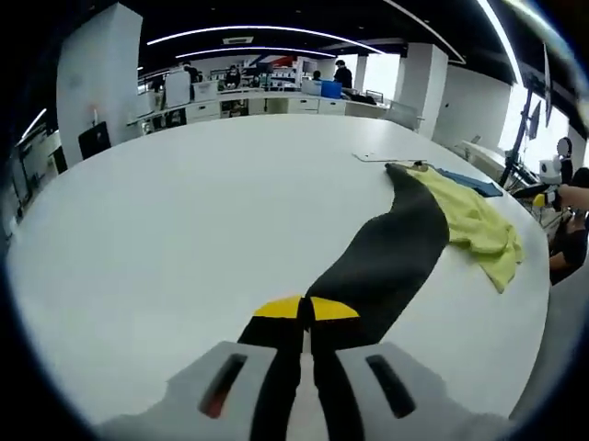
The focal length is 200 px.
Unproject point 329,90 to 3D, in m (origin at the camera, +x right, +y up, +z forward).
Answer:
(0.344, 1.694, 2.198)

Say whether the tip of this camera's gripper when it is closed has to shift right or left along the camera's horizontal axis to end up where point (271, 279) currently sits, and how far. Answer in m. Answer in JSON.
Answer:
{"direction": "left", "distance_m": 0.029}

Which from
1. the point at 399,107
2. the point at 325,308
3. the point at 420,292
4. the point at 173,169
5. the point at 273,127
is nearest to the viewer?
the point at 325,308

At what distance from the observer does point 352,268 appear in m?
0.19

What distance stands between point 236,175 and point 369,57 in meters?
6.62

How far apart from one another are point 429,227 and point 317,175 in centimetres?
22.4

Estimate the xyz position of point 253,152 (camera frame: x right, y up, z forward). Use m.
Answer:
(-0.124, 0.160, 0.454)

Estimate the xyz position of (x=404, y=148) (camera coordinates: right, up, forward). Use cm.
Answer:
(36.2, 24.4, 59.8)

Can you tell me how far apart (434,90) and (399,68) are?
1.40m

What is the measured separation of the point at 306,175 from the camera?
1.198 feet

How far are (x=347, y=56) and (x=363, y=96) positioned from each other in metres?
4.47

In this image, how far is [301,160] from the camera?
42.0cm

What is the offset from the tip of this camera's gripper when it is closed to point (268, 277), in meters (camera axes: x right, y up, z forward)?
(-0.032, -0.011, 0.060)

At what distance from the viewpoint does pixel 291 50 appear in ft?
15.31

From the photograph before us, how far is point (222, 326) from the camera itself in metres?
0.14

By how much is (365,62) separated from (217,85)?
5300mm

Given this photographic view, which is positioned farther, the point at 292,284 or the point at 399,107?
the point at 399,107

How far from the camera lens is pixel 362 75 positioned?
15.771 feet

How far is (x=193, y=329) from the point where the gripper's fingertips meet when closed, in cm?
10.5

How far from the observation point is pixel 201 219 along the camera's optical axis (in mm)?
245

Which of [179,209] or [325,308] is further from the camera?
[179,209]

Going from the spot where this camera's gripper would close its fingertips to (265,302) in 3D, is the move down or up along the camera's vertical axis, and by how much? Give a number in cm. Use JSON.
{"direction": "down", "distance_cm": 2.8}

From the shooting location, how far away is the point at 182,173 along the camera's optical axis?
1.171 ft

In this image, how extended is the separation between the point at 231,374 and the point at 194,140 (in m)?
0.68

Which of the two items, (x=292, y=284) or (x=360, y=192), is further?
(x=360, y=192)

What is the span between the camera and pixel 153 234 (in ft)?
0.69

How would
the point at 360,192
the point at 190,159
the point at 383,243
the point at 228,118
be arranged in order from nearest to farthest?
1. the point at 383,243
2. the point at 360,192
3. the point at 190,159
4. the point at 228,118
